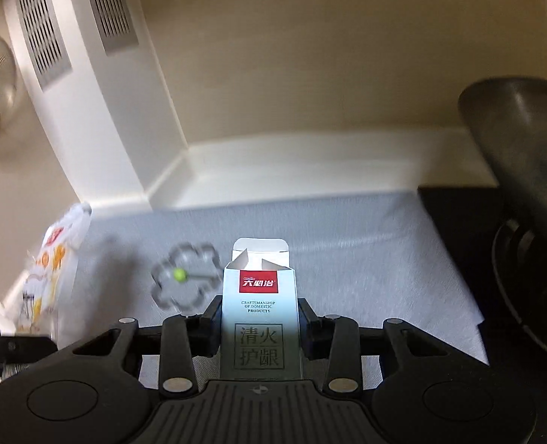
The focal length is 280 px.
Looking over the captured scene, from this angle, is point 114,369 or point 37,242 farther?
point 37,242

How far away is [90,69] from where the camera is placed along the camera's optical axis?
26.1cm

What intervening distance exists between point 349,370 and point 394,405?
1.7 centimetres

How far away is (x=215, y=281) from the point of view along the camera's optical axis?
0.273 meters

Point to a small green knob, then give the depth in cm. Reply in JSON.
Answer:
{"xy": [180, 275], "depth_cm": 28.1}

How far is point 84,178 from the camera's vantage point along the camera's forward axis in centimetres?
36.6

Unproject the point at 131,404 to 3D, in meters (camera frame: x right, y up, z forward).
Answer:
(-0.029, -0.037, 0.044)

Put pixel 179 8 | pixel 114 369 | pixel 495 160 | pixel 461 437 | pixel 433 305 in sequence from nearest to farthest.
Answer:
pixel 461 437 → pixel 114 369 → pixel 495 160 → pixel 433 305 → pixel 179 8

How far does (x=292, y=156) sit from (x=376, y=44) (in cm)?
22.5

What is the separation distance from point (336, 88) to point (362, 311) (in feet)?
1.056

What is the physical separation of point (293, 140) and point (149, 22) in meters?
0.316

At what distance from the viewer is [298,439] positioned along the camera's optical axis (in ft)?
0.130

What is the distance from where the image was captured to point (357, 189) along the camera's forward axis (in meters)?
0.377

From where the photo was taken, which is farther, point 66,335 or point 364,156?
point 364,156

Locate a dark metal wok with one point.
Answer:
[520,156]

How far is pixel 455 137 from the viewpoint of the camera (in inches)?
14.83

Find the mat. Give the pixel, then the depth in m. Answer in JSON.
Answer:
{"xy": [359, 257], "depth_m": 0.267}

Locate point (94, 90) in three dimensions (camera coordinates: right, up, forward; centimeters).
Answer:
(-22.6, 17.3, 28.0)

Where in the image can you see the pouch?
(50, 272)

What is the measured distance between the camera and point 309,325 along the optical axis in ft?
0.330

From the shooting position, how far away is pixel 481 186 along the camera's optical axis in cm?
32.3
